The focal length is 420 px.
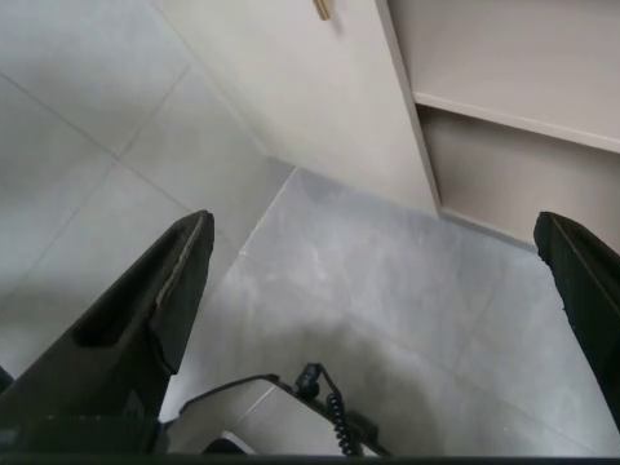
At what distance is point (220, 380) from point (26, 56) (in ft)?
2.16

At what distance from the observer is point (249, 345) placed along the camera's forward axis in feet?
3.01

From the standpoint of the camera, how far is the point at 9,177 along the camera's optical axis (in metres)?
0.61

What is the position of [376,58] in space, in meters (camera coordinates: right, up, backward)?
(0.071, 0.185, -0.444)

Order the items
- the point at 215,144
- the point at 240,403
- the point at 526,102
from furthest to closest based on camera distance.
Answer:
the point at 215,144
the point at 240,403
the point at 526,102

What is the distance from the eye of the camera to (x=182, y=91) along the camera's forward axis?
750mm

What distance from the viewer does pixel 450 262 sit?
2.634ft

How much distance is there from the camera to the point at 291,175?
1.05 meters

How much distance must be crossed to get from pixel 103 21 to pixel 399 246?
62.5 centimetres

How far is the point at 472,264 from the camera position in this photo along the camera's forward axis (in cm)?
78.5

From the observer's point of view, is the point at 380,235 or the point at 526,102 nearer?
the point at 526,102

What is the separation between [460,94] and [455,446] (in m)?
0.55

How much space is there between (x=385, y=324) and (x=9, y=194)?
63.5cm

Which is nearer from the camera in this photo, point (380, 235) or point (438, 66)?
point (438, 66)

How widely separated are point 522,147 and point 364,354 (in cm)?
47.2

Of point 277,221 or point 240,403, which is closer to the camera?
point 240,403

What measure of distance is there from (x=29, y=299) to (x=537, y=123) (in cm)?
76.7

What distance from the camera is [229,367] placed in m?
0.91

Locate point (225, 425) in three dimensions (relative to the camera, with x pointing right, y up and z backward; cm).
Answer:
(-11.6, -26.8, -59.7)

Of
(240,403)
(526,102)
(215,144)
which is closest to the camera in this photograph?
(526,102)

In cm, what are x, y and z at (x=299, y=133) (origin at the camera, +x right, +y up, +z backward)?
(-1.8, 17.3, -74.5)

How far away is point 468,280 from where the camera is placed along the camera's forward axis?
77.4 cm

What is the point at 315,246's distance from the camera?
0.95m
